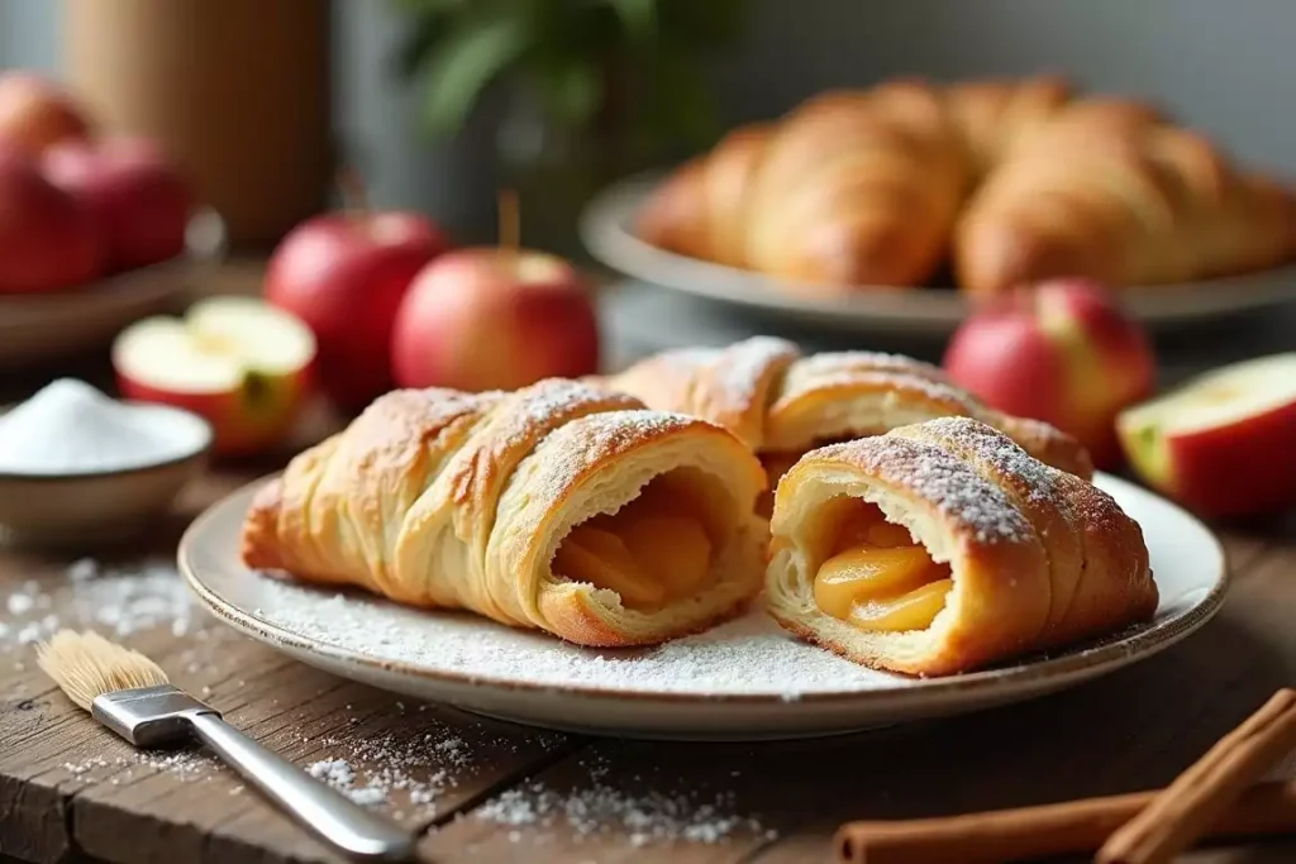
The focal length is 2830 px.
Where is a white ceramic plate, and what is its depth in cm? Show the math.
Pixel: (685, 669)
Edges: (203, 600), (1190, 631)
Apparent span = sqrt((1190 - 203)^2 + (631 - 600)^2) = 987 px
True span: about 24.6 cm
Distance = focal length * true span / apparent span = 2830 * 24.6 / 987 = 70.5 cm
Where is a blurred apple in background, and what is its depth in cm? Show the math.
Pixel: (1058, 361)
Edges: (959, 329), (1151, 388)
Apparent span = sqrt((1151 - 959)^2 + (388 - 329)^2) = 201 px
True span: about 6.7 cm
Distance = focal length * true span / apparent span = 2830 * 6.7 / 201 = 94.3 cm
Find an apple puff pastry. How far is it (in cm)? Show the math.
Pixel: (527, 511)
Edges: (258, 496), (763, 528)
Apparent span = sqrt((763 - 258)^2 + (528 - 496)^2) = 506 px
True span: about 13.4 cm
Distance = focal length * true span / apparent span = 2830 * 13.4 / 506 = 74.9 cm
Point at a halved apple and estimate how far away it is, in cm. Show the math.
Pixel: (222, 367)
Edges: (113, 348), (310, 382)
Apparent span = sqrt((310 - 113)^2 + (382 - 348)^2) = 200 px
True span: about 6.9 cm
Distance = focal length * true span / apparent span = 2830 * 6.9 / 200 = 97.6 cm
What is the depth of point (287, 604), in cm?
76.1
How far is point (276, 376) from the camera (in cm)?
96.0
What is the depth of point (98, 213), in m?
1.074
